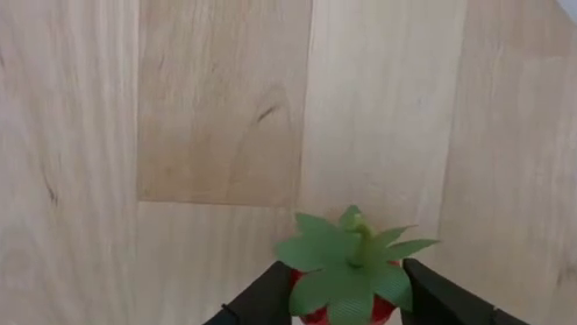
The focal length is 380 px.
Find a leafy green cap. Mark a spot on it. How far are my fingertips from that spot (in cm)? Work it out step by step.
Where the fingertips would meet: at (345, 276), depth ~ 10.9 cm
Leafy green cap: at (344, 285), depth ~ 9.3 cm
Ahead = object depth - fingertip depth = 9.3 - 10.9 = -1.6 cm
Right of the fingertips ~ -0.2 cm
Down from the fingertips ~ 0.0 cm
Straight-line distance = sqrt(ahead**2 + right**2 + down**2) = sqrt((-1.6)**2 + (-0.2)**2 + 0.0**2) = 1.6 cm
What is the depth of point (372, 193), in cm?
11.9
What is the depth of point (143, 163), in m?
0.109
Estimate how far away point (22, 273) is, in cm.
10.9
